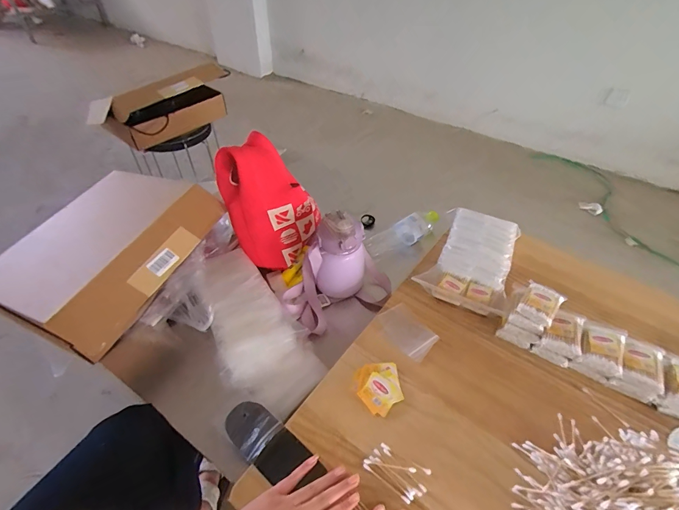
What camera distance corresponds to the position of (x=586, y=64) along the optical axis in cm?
194.9

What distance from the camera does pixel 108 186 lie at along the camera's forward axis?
0.731 m

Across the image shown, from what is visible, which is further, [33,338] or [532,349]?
[33,338]

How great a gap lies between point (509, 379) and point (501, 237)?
27.5 cm

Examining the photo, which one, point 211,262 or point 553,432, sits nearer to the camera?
point 553,432

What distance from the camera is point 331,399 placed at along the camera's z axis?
54.4 cm

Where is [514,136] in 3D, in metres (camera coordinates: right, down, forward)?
(1.153, -0.783, 2.301)

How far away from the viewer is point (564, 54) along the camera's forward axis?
1989 millimetres

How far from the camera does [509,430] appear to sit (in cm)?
51.8

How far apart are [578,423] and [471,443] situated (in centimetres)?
17.2

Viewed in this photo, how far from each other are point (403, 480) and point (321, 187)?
2.840 ft

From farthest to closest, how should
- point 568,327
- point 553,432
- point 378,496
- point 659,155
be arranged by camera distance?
point 659,155, point 568,327, point 553,432, point 378,496

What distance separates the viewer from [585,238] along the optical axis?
172.7 cm

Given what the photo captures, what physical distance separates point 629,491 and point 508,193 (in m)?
1.877

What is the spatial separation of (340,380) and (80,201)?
0.628 m

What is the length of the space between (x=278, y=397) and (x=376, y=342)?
0.609 feet

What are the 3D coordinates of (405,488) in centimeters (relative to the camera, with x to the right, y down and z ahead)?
(8.7, 30.9, 46.2)

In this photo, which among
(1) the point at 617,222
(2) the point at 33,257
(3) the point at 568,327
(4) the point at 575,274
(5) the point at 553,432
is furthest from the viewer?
(1) the point at 617,222

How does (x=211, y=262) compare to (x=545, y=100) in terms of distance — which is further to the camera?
(x=545, y=100)

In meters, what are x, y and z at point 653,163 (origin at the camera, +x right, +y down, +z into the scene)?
(1.802, -0.524, 2.002)

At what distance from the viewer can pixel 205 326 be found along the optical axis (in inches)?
24.16

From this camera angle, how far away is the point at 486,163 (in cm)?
207.9

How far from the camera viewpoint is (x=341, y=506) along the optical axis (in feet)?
1.439
